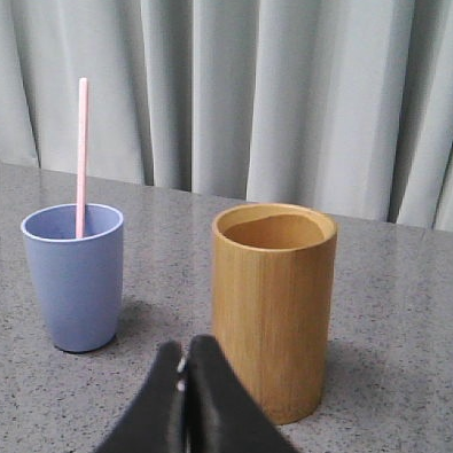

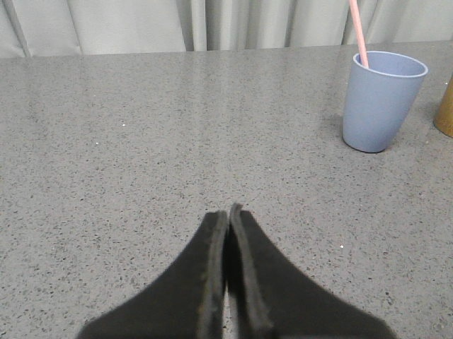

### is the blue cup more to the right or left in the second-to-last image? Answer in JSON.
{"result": "left"}

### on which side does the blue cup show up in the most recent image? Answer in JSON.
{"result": "right"}

